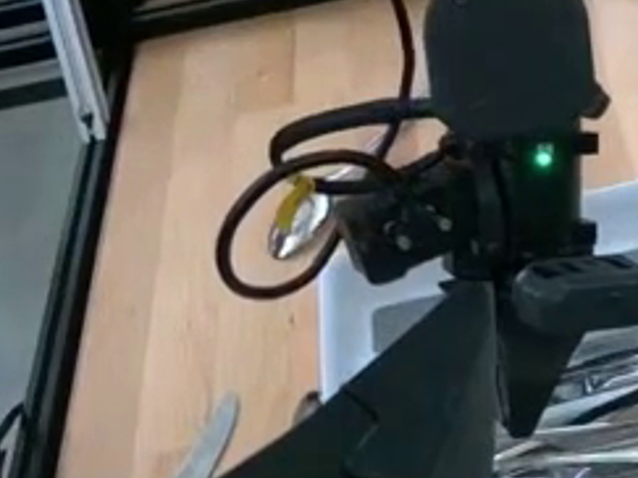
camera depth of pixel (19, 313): 179.8 centimeters
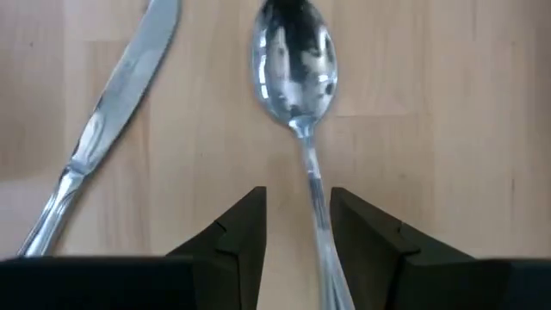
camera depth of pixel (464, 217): 13.6 centimeters
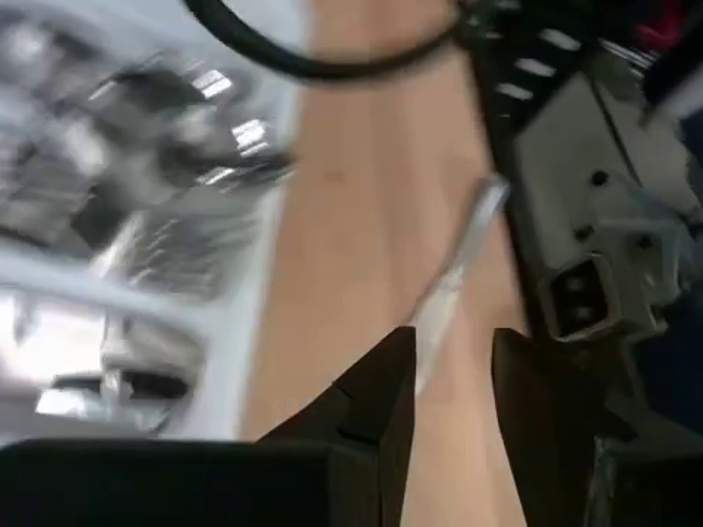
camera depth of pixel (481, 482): 21.8 centimeters
